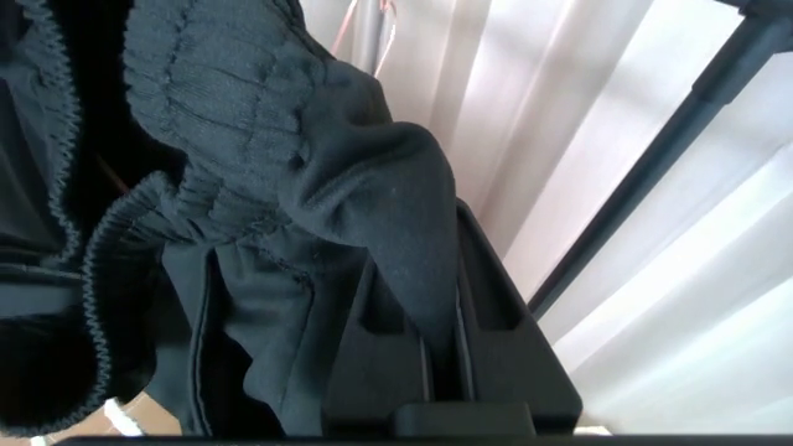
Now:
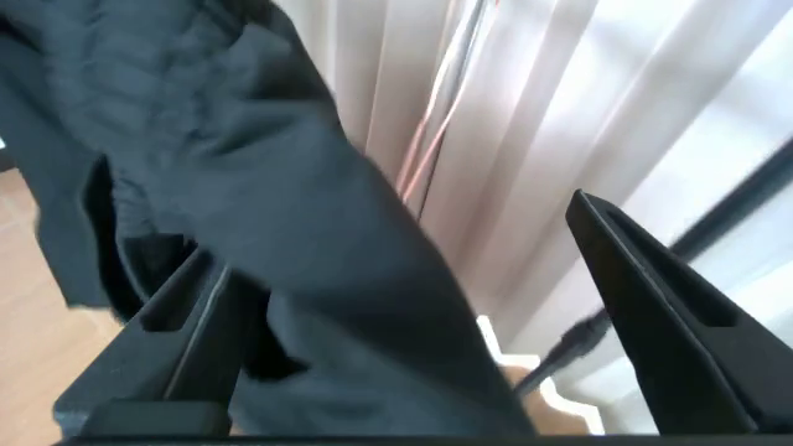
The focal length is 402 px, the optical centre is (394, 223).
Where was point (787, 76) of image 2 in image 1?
[659, 63]
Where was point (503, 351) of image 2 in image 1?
hidden
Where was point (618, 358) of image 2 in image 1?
[557, 336]
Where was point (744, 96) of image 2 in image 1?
[628, 82]
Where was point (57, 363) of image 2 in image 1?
out of view
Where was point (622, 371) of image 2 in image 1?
[562, 347]
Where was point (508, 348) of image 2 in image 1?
hidden
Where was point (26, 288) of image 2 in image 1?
out of view
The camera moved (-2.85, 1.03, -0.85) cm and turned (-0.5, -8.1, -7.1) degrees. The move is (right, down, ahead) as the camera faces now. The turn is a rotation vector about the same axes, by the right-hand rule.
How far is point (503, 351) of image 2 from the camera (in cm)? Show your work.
In image 1: hidden, so can't triangulate
Depth by eye ≈ 131.5 cm
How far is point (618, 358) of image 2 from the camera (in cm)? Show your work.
In image 1: (557, 336)
Lens distortion: small
Without the rotation = (557, 336) rotated by (0.5, 8.1, 7.1) degrees = (610, 364)
Shift in x = 610 − 618 = -8 px, too small to triangulate
Depth by eye ≈ 99.8 cm
